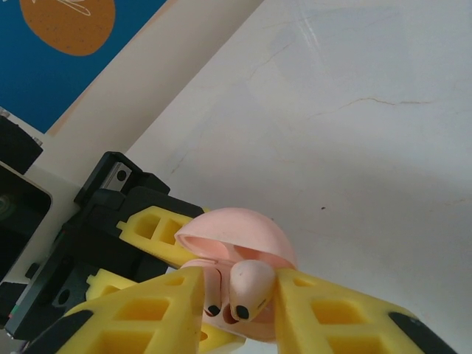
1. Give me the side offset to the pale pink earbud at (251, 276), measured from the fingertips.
right: 4mm
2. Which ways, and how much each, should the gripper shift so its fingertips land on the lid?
left: 1mm, up: 13mm and forward: 7mm
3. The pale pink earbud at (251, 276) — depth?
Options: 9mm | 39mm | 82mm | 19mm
82mm
